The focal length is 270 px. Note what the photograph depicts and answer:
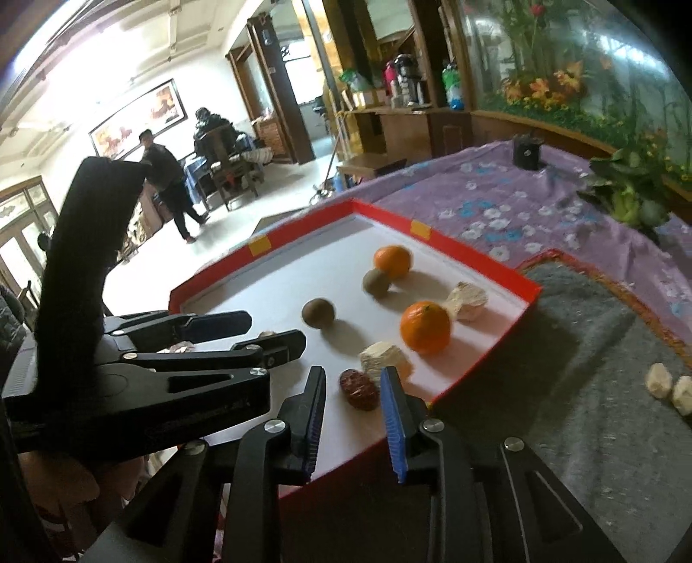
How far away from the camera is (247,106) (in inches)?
132.50

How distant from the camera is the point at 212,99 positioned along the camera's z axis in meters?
3.05

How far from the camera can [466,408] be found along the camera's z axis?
5.71 inches

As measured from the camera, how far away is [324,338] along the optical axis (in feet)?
0.65

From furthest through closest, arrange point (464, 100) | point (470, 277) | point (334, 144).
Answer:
point (334, 144) → point (464, 100) → point (470, 277)

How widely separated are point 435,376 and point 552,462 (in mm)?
99

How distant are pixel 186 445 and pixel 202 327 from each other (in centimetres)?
11.3

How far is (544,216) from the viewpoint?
26.6 cm

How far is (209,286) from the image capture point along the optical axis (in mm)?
285

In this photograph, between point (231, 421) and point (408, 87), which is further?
point (408, 87)

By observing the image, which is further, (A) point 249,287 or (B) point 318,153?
(B) point 318,153

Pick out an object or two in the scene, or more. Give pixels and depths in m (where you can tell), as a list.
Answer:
- red date (358,388): 0.148 m
- grey mat (583,354)
- pale chunk (384,357): 0.144 m

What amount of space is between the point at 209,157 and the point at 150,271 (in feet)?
4.64

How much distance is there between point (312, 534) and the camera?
0.368 ft

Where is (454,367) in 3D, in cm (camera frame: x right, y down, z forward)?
(6.9, 3.8, 16.1)

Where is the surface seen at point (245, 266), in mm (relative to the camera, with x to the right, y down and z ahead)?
(-123, -49, 298)

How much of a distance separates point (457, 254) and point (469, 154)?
0.37m

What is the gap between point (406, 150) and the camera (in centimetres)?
143.7
